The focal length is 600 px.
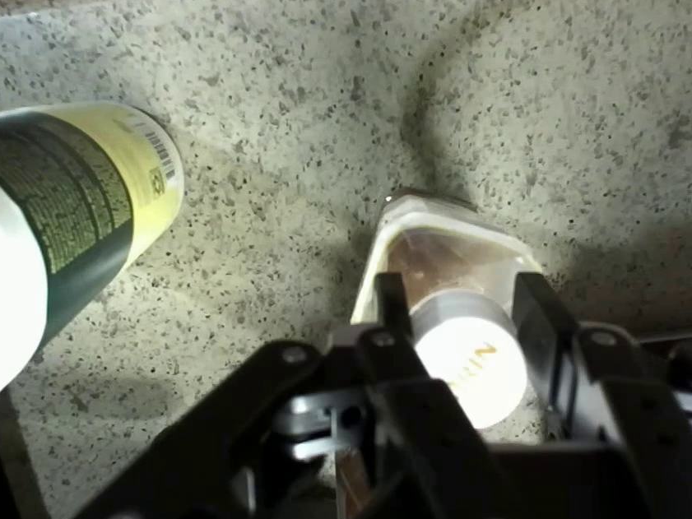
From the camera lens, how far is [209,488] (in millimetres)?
88

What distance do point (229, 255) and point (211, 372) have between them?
7.8 cm

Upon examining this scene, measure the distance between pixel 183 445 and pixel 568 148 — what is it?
0.315 m

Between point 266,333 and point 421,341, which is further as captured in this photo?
point 266,333

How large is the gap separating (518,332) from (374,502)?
97mm

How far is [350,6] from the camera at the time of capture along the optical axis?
32.4cm

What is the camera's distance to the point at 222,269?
36.4cm

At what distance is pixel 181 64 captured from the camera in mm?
330

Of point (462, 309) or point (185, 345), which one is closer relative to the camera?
point (462, 309)

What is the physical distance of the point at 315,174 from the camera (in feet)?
1.148

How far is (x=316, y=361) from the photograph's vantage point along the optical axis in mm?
121

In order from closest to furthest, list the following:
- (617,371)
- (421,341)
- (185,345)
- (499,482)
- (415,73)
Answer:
(499,482) → (617,371) → (421,341) → (415,73) → (185,345)

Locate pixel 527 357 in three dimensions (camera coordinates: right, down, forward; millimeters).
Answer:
(51, 27, 168)

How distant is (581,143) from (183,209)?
236 mm

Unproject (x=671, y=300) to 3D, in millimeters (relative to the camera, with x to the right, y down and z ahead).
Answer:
(209, 26, 384)

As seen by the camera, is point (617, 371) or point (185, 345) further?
point (185, 345)

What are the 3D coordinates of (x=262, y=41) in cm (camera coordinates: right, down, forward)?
(-4.6, -11.9, 32.8)

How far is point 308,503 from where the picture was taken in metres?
0.387

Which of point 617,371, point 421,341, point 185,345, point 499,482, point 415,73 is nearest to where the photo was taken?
point 499,482

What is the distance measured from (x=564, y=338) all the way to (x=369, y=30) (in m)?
0.241

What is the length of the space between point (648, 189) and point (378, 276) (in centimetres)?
26.6

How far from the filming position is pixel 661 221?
36.8 centimetres

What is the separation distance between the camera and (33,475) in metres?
0.398
